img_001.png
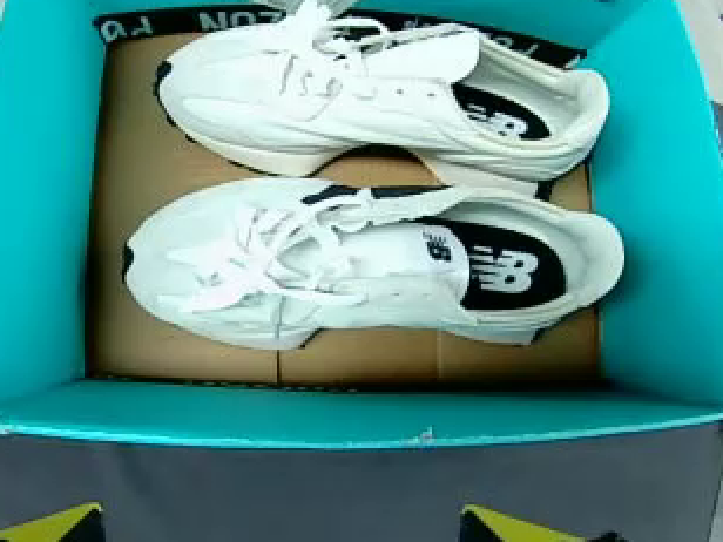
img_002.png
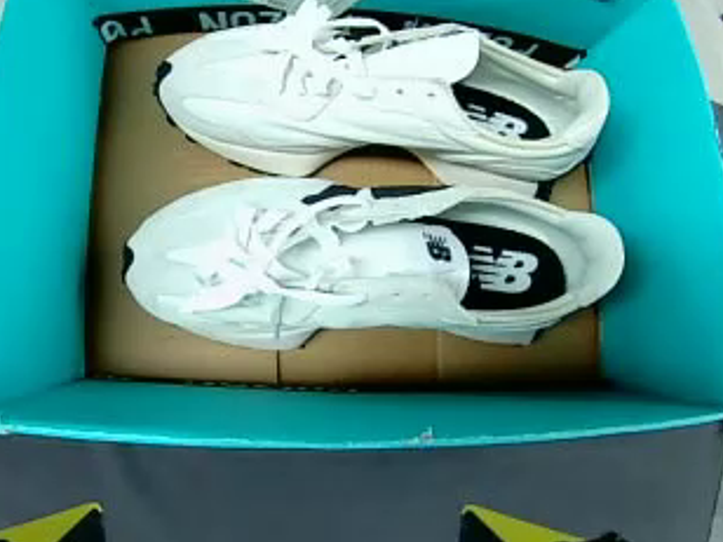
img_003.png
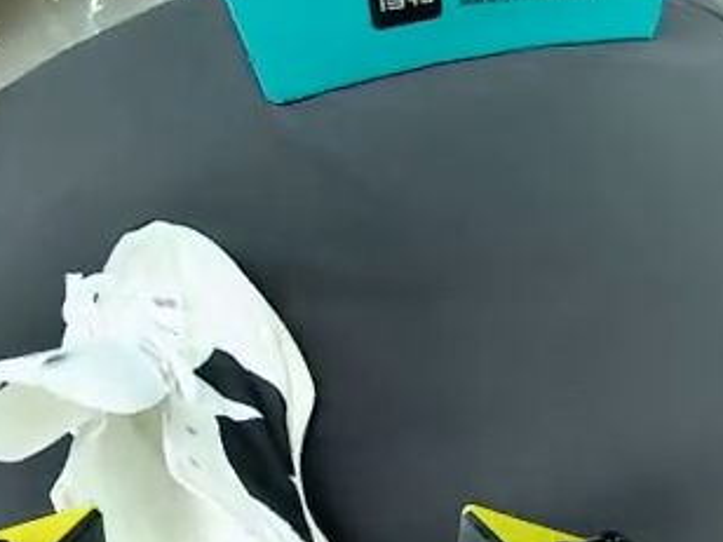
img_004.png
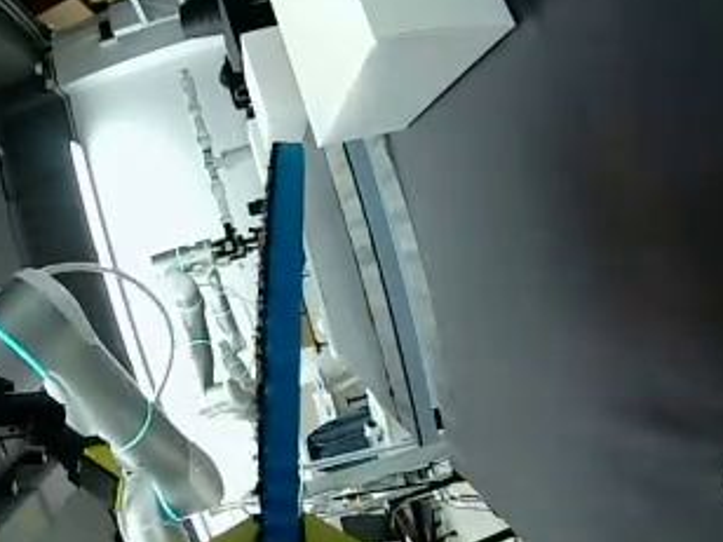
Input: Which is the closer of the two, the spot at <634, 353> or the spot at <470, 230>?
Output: the spot at <634, 353>
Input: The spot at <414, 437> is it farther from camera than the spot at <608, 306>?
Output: yes
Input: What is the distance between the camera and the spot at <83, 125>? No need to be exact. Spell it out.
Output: four hundred thirty-one centimetres
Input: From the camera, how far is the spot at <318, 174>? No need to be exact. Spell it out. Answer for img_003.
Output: thirty-four centimetres
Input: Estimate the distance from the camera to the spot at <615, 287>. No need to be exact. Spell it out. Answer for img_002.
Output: thirty-four centimetres
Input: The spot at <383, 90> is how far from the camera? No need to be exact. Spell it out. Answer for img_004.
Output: fifty-one centimetres
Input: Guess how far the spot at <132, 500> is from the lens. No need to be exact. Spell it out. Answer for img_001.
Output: thirty centimetres
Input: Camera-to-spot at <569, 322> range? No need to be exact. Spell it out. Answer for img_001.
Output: thirty-six centimetres
